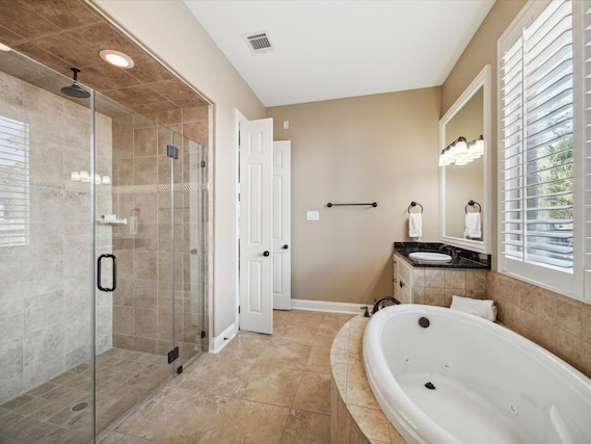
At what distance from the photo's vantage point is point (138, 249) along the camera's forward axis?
198 centimetres

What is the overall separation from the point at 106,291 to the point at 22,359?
0.63 meters

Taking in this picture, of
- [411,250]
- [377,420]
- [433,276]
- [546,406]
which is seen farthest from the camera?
[411,250]

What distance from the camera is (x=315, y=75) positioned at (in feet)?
8.66

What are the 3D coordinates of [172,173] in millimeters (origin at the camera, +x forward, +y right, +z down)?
(2019, -1056, -418)

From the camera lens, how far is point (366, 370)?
112cm

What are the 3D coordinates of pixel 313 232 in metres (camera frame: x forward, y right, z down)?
(3.23, 0.22, 0.14)

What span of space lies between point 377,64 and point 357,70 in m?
0.20

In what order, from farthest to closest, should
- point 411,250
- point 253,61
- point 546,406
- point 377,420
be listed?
point 411,250 > point 253,61 > point 546,406 > point 377,420

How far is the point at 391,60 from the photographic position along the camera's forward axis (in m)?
2.43

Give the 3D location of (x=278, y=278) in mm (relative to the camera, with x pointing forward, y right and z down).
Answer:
(3216, -236, 750)

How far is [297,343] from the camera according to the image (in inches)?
92.6

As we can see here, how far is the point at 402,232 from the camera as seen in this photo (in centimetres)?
299

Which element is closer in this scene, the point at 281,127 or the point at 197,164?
the point at 197,164

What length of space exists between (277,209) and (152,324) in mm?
1842

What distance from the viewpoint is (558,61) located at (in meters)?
1.24

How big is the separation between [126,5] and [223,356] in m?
2.52

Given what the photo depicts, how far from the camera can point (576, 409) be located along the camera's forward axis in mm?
965

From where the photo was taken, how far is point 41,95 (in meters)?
1.48

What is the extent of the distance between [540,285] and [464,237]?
3.29 ft

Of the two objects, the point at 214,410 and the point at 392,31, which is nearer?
the point at 214,410

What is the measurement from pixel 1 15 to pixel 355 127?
2981mm

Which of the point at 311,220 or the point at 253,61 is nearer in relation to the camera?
the point at 253,61
